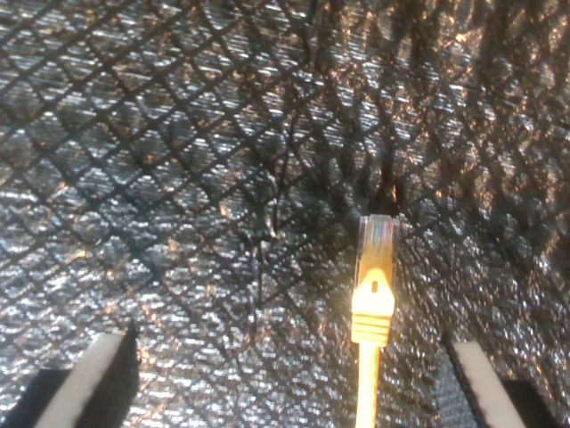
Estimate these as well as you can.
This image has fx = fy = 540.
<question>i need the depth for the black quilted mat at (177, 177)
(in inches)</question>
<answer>About 5.8 inches from the camera.</answer>
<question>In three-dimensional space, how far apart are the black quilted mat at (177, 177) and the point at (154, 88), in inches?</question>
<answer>~1.0 inches</answer>
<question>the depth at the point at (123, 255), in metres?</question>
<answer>The point at (123, 255) sits about 0.153 metres away.</answer>
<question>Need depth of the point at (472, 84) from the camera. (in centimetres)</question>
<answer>14.9 centimetres from the camera.</answer>
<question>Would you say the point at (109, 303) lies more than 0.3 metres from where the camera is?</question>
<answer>No.</answer>
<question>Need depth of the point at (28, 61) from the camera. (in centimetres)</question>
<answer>It's roughly 13.2 centimetres from the lens.</answer>
